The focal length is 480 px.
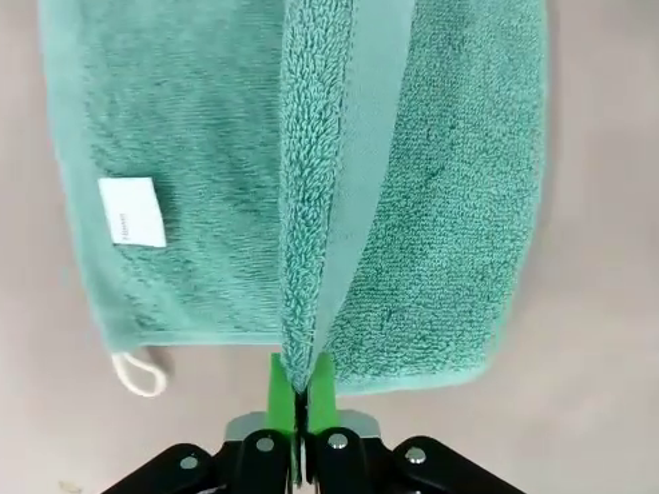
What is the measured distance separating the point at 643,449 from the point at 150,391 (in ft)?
1.054

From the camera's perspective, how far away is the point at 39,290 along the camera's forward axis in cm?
21.8

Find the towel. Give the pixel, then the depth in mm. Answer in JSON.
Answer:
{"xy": [411, 151], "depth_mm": 181}

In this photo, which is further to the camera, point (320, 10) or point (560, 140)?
point (560, 140)

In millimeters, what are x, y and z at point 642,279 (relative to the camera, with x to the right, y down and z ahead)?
(161, 16, 214)

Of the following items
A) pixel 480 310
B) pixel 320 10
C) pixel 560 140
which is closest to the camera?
pixel 320 10

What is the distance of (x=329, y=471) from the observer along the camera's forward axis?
0.093m

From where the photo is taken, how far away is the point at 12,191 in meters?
0.197

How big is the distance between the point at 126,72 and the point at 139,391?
0.535ft

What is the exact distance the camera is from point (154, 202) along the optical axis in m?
0.198

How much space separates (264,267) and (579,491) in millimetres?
271

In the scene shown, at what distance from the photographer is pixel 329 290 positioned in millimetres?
141

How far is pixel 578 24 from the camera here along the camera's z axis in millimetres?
168

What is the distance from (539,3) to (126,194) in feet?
0.622

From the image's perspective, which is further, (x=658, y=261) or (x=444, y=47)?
(x=658, y=261)

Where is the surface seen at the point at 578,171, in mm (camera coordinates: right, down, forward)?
(110, -33, 193)

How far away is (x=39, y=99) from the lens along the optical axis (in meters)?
0.181

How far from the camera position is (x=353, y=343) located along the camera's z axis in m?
0.208
